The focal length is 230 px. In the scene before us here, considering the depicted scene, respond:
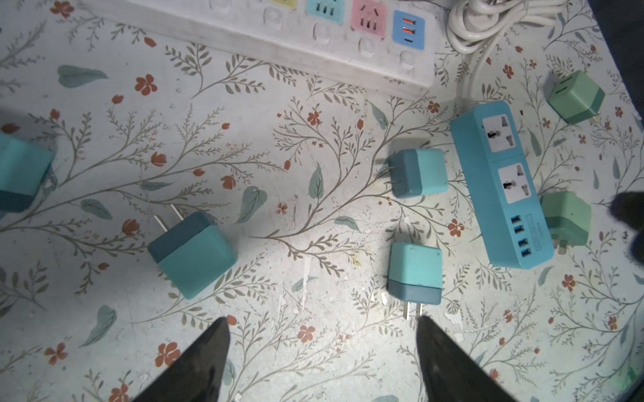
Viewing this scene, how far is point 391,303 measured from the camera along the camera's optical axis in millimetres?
214

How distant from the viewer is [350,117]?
22.7 centimetres

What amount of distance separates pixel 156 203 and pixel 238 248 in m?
0.071

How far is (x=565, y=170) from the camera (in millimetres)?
287

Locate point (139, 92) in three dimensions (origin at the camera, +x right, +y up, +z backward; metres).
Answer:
(-0.151, 0.084, -0.186)

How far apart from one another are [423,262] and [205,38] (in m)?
0.259

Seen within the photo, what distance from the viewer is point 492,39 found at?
0.259 meters

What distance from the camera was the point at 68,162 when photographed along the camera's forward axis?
0.169 metres

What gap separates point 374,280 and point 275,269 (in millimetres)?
92

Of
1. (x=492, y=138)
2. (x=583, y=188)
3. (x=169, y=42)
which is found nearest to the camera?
(x=169, y=42)

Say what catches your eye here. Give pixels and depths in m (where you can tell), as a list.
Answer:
- coiled white cable [488,21]
- blue power strip [501,194]: 0.221 m
- white power strip [278,34]: 0.188 m

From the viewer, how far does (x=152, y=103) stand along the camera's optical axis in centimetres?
18.7

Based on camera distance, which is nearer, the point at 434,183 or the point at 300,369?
the point at 300,369

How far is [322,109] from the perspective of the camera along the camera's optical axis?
0.726 feet

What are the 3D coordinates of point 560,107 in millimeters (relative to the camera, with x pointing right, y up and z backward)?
(304, 112, -288)

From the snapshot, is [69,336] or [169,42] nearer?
[69,336]

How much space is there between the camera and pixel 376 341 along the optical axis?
0.676ft

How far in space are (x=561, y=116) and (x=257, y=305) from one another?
425 millimetres
